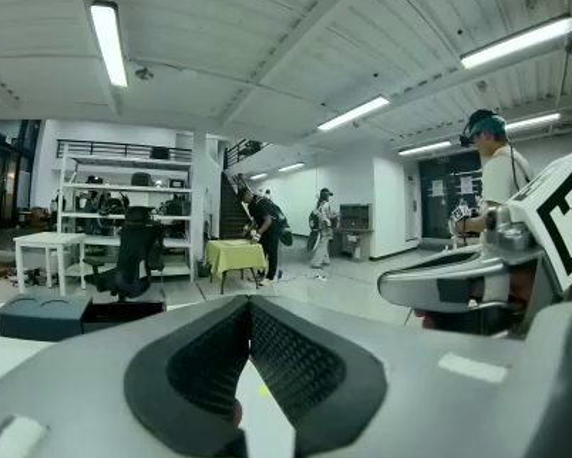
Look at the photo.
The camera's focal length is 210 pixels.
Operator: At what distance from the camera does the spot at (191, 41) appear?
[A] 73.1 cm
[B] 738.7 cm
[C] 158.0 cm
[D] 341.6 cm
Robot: C
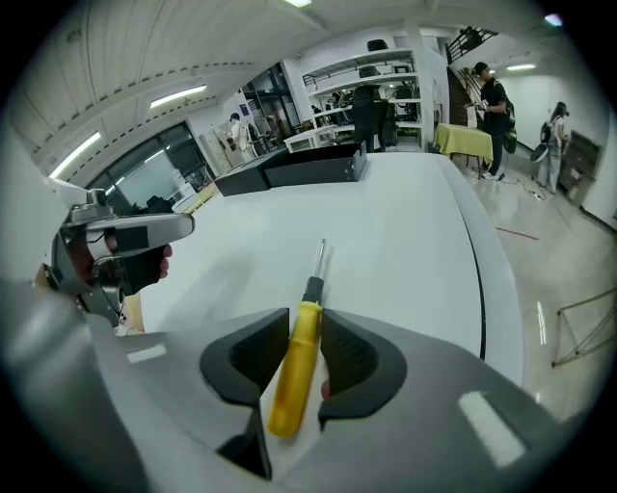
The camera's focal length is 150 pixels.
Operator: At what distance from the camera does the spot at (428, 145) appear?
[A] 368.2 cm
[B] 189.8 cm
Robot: B
